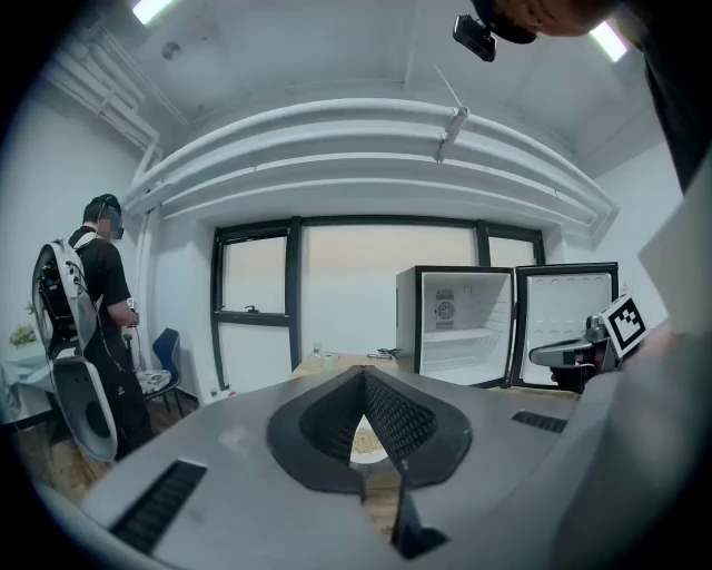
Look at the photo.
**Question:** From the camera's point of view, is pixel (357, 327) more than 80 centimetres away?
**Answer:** Yep

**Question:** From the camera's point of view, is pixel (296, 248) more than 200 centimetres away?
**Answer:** Nope

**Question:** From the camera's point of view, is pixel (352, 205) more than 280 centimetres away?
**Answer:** Nope

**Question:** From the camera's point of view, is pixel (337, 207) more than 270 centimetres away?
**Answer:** Nope

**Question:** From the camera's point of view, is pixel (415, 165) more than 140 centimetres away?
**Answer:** Nope

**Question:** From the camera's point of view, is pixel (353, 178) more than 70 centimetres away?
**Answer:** Yep

